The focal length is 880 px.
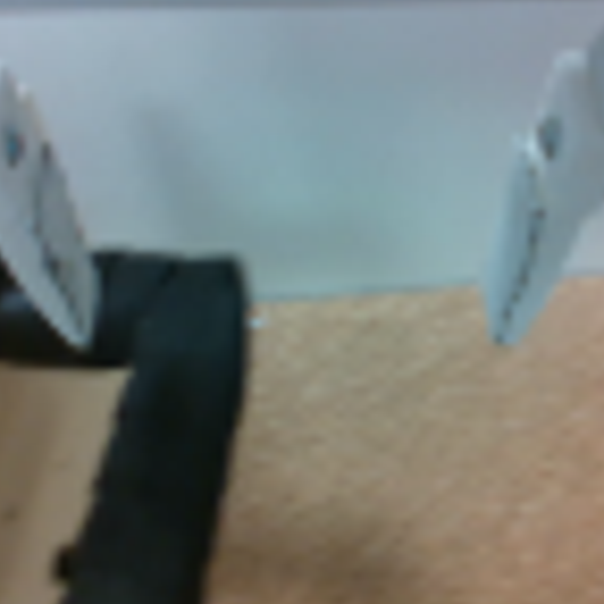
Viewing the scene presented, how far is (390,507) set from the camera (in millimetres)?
344

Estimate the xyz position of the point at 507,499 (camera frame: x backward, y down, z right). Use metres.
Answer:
(-0.340, 0.076, 0.079)

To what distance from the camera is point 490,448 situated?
35.8 centimetres

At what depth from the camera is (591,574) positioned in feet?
1.03

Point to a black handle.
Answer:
(163, 448)

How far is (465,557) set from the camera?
325 mm

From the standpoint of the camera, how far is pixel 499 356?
389 millimetres

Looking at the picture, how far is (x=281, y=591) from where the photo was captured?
325 mm

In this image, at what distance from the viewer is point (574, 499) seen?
1.104 feet

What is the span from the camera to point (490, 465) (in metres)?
0.35
